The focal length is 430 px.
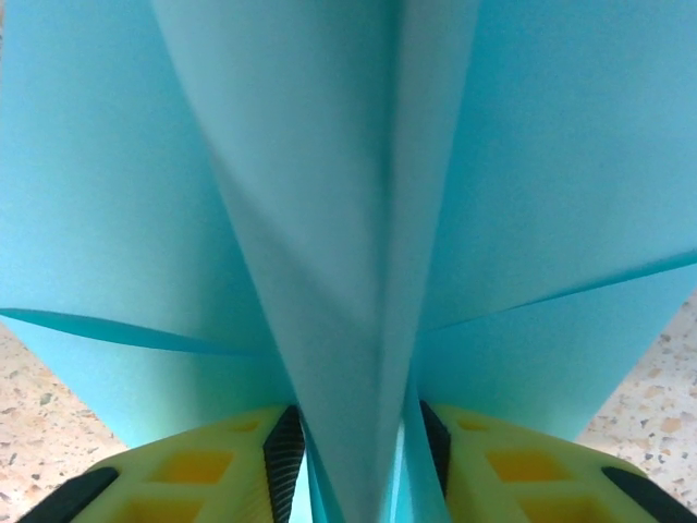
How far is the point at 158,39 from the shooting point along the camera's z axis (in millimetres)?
68

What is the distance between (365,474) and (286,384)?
2.8 cm

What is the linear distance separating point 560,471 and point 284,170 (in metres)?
0.064

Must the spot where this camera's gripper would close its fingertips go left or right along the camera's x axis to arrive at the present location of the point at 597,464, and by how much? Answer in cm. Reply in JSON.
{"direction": "right", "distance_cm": 3.5}

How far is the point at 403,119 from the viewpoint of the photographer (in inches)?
2.71

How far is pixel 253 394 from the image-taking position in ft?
0.290

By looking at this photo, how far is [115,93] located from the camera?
0.071 metres

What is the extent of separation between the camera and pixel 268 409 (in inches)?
3.33

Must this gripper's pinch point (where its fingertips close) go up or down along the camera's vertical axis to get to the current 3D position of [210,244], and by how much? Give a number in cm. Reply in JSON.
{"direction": "up", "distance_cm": 3.9}

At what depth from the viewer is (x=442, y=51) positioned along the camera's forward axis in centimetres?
6.6

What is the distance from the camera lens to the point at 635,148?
0.073 m

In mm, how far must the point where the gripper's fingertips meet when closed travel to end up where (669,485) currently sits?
74

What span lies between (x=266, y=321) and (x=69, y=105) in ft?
0.166

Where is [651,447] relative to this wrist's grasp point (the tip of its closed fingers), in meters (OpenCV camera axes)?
(0.066, 0.006, 0.002)

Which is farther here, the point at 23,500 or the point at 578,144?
the point at 23,500

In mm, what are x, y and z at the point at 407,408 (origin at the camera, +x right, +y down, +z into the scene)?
(12, 30, 89)

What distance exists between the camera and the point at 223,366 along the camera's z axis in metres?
0.086

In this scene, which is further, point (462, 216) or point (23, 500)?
point (23, 500)

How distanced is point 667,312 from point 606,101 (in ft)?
0.144

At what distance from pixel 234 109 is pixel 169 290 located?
0.036 m

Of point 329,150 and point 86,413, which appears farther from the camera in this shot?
point 86,413

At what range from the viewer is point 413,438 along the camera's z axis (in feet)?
0.283

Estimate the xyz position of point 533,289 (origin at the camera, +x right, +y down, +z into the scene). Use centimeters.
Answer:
(3.5, 0.4, 8.2)

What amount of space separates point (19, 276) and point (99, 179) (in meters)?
0.026

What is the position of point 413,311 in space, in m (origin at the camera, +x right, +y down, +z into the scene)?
(0.012, 0.009, 0.083)
